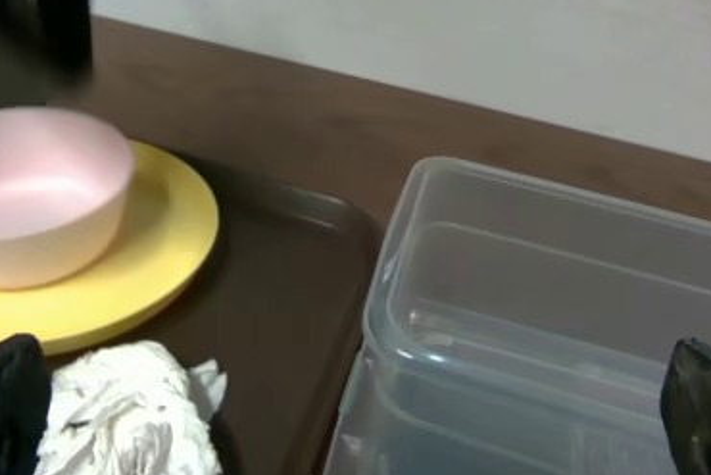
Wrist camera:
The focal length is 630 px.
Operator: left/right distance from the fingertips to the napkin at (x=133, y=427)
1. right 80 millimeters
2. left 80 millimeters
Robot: 2
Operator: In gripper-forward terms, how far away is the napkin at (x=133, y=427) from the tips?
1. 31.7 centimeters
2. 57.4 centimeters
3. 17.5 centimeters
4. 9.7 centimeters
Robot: 4
